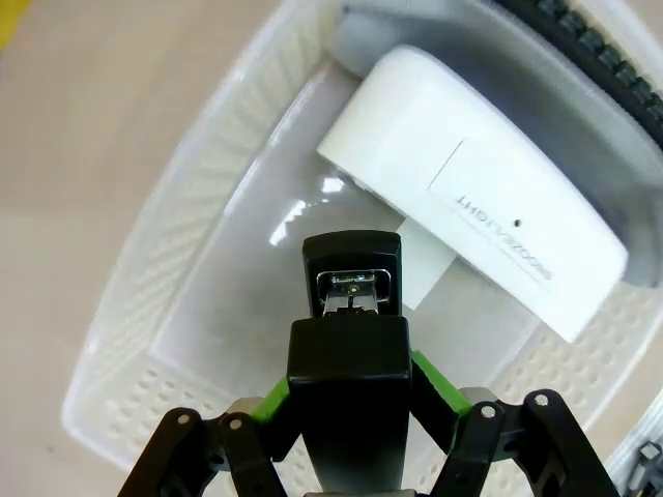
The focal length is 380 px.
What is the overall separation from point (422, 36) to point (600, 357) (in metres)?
0.17

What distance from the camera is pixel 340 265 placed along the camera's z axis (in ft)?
0.41

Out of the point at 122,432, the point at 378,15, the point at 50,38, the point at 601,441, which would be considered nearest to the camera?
the point at 378,15

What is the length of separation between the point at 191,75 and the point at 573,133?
0.588 ft

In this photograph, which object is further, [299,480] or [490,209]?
[299,480]

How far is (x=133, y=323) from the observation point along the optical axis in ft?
0.47

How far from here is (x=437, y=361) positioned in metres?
0.21

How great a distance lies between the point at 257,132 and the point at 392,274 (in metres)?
0.09

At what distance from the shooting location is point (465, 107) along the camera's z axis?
11.1 centimetres

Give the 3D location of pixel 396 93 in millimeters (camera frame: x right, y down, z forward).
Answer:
(21, -52, 113)

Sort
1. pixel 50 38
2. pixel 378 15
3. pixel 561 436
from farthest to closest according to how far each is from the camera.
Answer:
pixel 50 38
pixel 378 15
pixel 561 436

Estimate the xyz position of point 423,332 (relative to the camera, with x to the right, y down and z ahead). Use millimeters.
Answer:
(52, 44, 205)

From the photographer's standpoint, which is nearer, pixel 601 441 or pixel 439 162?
pixel 439 162

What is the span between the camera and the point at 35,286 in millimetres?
186

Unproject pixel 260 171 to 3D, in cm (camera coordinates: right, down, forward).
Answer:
(-3.6, -4.1, 18.3)

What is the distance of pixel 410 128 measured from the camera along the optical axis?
0.11 m

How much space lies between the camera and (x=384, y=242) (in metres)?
0.12

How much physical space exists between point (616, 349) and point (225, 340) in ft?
0.68

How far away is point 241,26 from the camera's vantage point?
6.68 inches

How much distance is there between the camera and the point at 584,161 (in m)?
0.11

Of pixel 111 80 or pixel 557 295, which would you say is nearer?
pixel 557 295

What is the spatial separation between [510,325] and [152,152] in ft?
0.74

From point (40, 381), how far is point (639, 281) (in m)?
0.36
